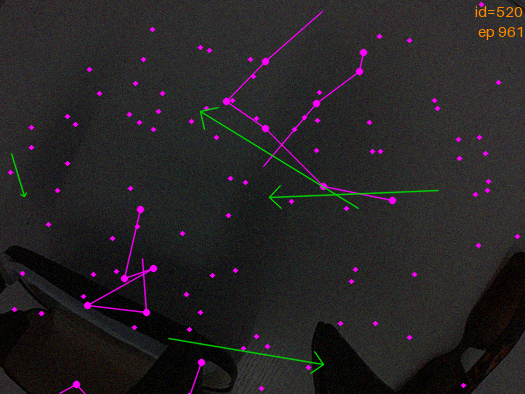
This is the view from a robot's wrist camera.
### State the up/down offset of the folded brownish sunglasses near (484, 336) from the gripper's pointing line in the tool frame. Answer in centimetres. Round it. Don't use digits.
four centimetres down

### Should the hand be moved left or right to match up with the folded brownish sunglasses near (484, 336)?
right

